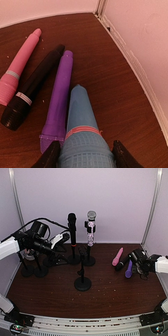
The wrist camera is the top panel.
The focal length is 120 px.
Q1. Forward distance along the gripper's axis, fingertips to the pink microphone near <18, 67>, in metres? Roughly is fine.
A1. 0.17 m.

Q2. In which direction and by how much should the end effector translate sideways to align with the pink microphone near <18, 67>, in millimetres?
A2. Approximately 151 mm left.

